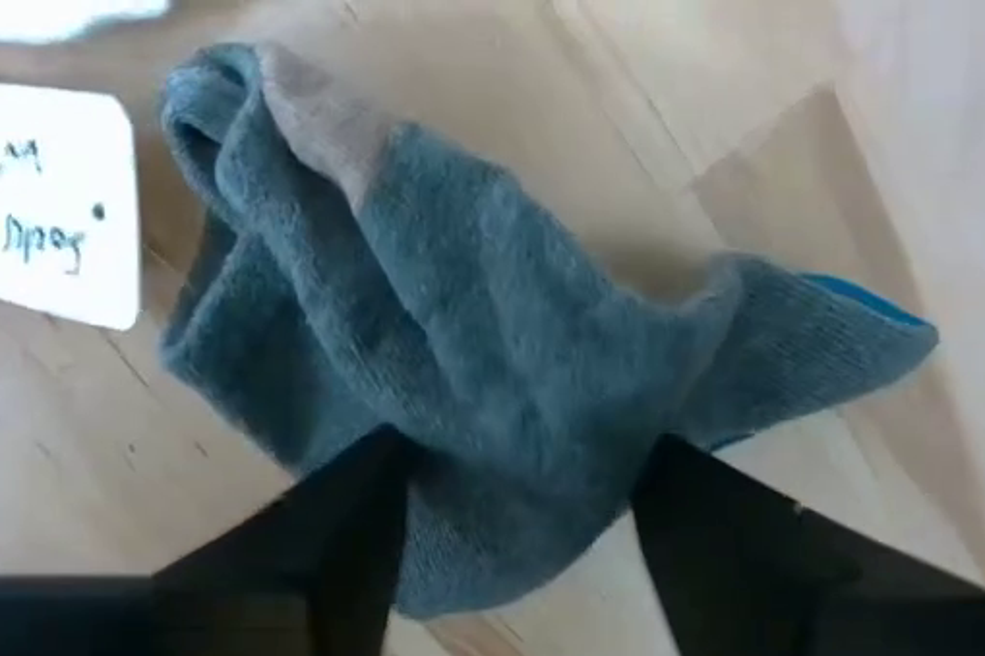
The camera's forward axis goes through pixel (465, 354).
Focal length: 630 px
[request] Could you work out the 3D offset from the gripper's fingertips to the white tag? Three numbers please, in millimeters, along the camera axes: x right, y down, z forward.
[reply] (-86, -46, -4)
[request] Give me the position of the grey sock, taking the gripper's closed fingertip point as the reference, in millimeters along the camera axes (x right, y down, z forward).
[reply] (-8, -17, -16)
